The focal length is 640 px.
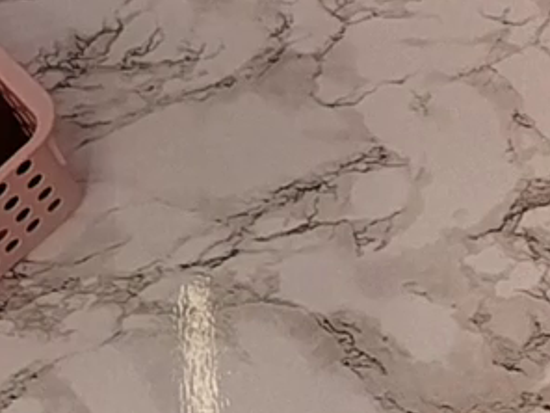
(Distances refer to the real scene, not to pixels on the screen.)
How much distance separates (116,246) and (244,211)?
0.226 feet

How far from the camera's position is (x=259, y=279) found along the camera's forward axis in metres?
0.32

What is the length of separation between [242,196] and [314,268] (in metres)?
0.05

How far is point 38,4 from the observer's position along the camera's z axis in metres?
0.39

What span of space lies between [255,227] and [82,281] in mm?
93

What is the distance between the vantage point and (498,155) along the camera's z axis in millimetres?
344

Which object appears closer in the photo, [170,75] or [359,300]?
[359,300]

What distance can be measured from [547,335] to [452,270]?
61 millimetres

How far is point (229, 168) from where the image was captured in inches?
13.45

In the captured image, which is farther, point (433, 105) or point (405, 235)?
point (433, 105)

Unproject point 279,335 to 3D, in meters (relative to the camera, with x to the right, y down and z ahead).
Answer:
(0.003, 0.062, 0.308)

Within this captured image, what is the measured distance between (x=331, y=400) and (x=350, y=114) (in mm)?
154

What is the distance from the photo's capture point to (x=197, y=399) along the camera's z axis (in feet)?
0.97

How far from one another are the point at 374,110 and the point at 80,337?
199 millimetres

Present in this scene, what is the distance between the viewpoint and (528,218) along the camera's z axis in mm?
329

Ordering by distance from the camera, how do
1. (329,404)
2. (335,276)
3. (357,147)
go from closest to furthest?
1. (329,404)
2. (335,276)
3. (357,147)

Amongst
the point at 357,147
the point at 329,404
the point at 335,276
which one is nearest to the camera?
the point at 329,404

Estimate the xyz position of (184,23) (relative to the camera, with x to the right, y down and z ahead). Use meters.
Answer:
(-0.054, -0.112, 0.379)

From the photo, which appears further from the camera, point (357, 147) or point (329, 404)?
point (357, 147)

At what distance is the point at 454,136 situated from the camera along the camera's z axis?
0.35 m

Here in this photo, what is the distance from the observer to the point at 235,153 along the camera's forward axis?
34.5cm

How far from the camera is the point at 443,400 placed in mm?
295

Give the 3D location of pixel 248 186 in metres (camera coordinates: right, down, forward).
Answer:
(-0.014, -0.010, 0.337)
